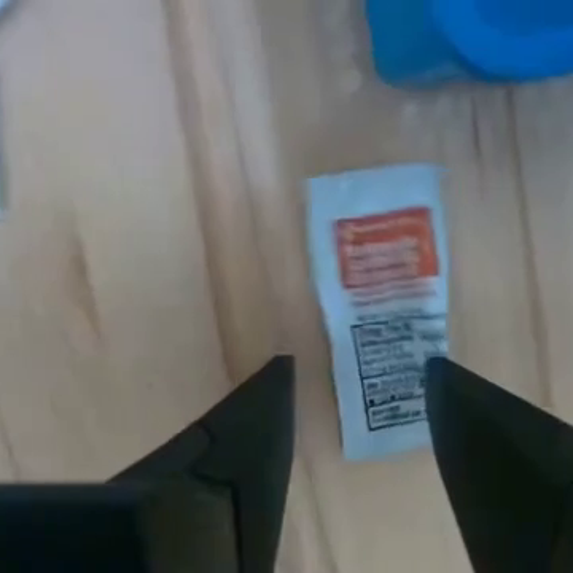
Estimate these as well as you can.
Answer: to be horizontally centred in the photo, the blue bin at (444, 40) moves left.
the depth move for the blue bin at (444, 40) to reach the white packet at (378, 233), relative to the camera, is farther
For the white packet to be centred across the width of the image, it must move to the left.
